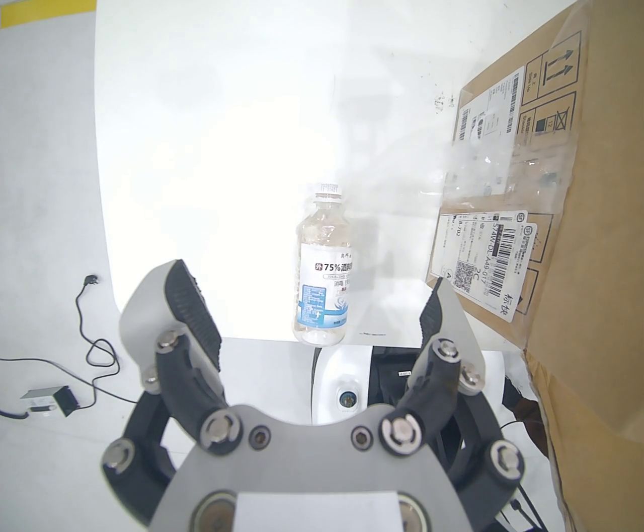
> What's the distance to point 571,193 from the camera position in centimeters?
approximately 12.5 cm
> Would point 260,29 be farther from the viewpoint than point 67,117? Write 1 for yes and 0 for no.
0
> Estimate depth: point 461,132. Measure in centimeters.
approximately 25.3 cm
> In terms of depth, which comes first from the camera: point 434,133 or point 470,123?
point 470,123
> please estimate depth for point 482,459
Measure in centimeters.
approximately 6.2 cm
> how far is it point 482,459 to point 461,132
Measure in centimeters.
approximately 30.0 cm
